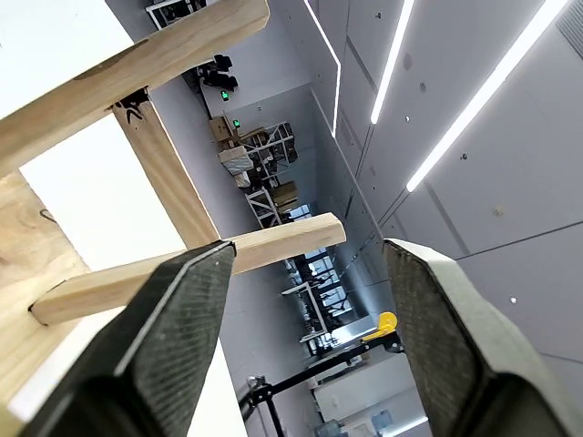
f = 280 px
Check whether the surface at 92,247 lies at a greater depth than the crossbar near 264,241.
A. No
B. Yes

B

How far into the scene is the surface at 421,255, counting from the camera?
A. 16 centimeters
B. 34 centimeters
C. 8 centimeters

C

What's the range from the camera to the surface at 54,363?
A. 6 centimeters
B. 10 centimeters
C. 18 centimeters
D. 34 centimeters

C

